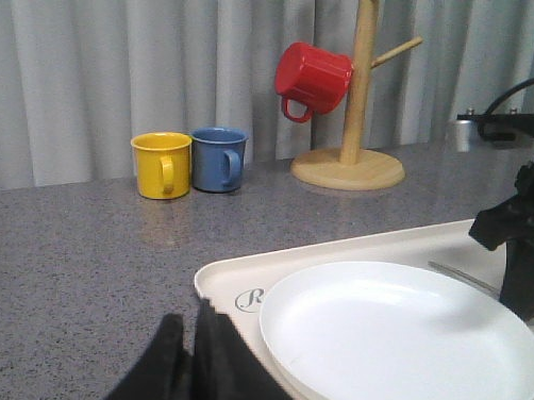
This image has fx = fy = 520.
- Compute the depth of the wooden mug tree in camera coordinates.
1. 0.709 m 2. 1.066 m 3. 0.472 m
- 1.
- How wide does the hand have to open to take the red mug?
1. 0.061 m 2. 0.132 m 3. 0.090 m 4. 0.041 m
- 3.
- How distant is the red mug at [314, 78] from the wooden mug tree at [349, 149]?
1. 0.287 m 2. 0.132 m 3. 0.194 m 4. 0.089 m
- 2.
